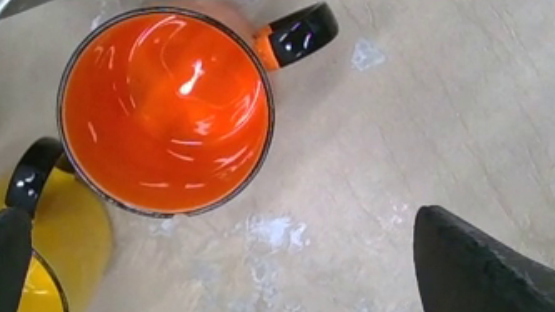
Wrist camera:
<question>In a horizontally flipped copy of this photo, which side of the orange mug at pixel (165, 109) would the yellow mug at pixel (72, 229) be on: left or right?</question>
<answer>right</answer>
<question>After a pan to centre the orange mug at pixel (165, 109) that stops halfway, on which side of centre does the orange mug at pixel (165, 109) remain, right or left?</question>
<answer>left</answer>
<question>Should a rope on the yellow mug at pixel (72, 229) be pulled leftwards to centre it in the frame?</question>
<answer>no</answer>
